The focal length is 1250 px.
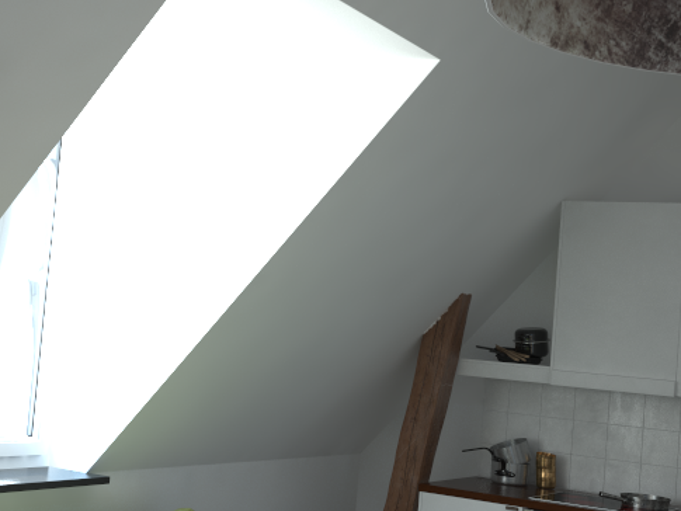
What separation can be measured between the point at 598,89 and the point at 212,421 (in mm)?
2230

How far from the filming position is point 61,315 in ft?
16.7

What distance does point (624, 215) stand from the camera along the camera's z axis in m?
6.12

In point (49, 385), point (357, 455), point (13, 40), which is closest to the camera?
point (13, 40)

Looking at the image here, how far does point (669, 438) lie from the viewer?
6.38 metres

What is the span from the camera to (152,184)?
4955 millimetres

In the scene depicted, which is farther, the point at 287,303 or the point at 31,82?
the point at 287,303

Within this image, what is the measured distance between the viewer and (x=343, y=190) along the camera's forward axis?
4654 millimetres

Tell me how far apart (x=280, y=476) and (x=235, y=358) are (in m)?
1.44

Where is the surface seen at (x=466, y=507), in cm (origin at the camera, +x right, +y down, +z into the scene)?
(60, 120, 604)

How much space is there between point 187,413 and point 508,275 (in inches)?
83.9

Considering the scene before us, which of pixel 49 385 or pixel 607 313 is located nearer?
pixel 49 385

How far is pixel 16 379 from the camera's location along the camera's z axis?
26367mm

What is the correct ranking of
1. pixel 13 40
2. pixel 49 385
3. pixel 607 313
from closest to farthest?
pixel 13 40 < pixel 49 385 < pixel 607 313

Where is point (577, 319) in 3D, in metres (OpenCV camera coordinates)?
(1.15, 0.31, 6.18)

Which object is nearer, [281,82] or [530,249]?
[281,82]

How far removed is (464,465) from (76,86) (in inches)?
165

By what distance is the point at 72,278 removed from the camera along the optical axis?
504cm

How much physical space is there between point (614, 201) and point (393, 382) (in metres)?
1.49

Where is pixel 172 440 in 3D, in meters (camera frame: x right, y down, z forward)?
(-0.72, 0.79, 5.28)

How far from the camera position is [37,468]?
4.96 meters

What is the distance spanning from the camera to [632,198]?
21.6 feet

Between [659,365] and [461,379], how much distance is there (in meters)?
1.26
